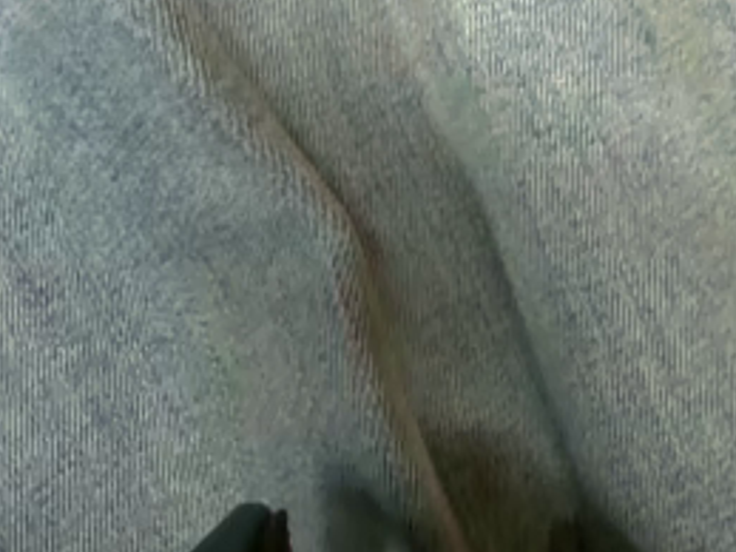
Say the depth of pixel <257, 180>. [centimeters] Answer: Depth: 10.7 cm.
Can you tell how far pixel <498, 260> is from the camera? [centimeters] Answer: About 12.4 cm.
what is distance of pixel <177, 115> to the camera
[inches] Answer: It's about 4.2 in away.
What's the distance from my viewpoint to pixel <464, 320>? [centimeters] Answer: Estimated at 12.4 cm.
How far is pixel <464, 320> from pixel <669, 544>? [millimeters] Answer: Just about 39 mm.
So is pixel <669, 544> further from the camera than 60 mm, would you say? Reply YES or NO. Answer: YES
